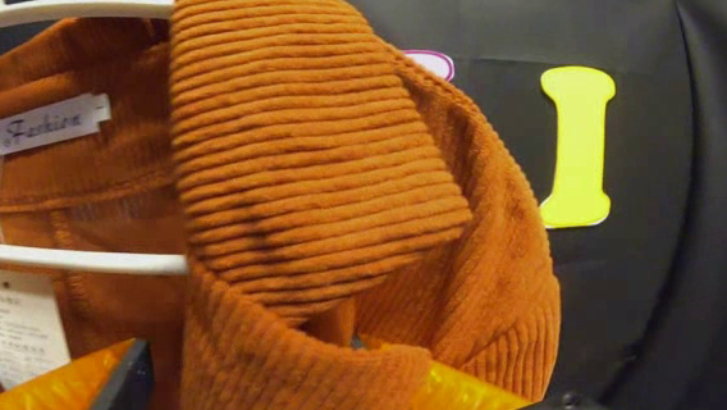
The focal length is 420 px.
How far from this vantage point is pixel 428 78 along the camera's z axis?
0.110 meters

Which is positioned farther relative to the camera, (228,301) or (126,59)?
(126,59)

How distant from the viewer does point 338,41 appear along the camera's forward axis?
3.84 inches

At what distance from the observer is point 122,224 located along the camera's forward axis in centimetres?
11.9

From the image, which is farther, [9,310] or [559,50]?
[559,50]

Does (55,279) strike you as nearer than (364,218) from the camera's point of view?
No

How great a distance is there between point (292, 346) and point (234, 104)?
0.063 m

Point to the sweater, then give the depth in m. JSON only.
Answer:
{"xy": [302, 172], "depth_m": 0.090}

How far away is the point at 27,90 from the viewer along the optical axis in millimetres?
104

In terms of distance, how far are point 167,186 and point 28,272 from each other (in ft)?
0.235

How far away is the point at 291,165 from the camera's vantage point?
0.089 m

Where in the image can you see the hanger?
(21, 16)

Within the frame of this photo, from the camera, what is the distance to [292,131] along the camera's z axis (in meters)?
0.090

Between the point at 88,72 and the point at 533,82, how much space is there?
634 millimetres

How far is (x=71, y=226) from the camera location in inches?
4.55

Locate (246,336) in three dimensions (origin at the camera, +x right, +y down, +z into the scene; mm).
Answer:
(-24, 34, 85)

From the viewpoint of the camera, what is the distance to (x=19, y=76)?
103mm

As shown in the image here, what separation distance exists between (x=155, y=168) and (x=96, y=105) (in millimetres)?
33

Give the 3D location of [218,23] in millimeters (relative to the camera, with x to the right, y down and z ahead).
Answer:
(-34, -52, 88)
